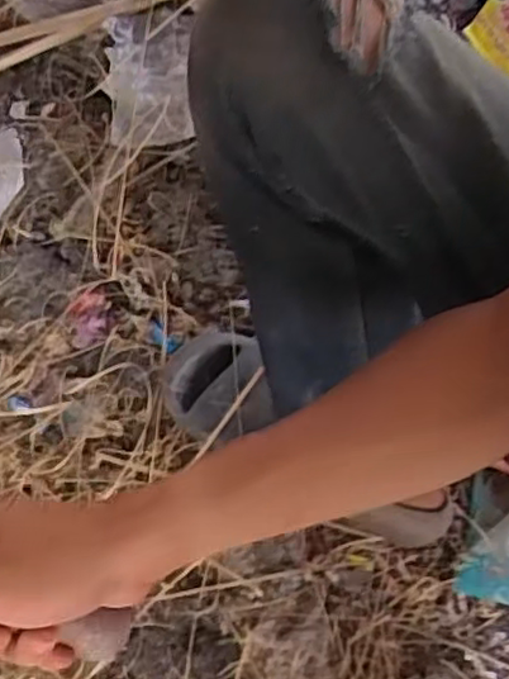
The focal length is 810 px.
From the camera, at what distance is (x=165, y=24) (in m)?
0.98

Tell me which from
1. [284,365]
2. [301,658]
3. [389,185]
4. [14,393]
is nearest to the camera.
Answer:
[389,185]

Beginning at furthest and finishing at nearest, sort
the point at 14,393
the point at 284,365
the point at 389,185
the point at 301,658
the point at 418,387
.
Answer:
the point at 14,393 → the point at 301,658 → the point at 284,365 → the point at 389,185 → the point at 418,387

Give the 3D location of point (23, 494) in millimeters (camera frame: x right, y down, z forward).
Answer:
(-244, 164, 845)

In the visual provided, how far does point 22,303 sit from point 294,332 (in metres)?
0.40

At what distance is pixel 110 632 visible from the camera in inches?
15.60

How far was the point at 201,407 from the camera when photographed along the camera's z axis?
80.0 cm

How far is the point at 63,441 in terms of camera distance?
0.85 metres

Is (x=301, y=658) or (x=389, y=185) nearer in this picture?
(x=389, y=185)

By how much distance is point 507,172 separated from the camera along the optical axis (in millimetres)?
474

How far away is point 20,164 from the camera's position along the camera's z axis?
0.95m

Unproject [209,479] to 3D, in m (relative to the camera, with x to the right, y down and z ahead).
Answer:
(-0.022, 0.070, 0.400)

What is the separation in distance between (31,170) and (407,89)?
0.61 metres

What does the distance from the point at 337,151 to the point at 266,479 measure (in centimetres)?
19.2

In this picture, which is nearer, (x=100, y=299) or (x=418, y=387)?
(x=418, y=387)

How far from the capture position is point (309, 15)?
1.471 ft

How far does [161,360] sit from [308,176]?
41.2 centimetres

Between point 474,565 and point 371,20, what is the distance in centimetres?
54.3

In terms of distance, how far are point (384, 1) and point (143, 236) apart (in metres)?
0.51

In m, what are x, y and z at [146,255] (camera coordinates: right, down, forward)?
(-0.121, -0.093, 0.911)

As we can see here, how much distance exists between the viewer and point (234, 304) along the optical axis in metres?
0.89

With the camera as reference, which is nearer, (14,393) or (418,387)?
(418,387)

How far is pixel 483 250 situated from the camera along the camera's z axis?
485 mm
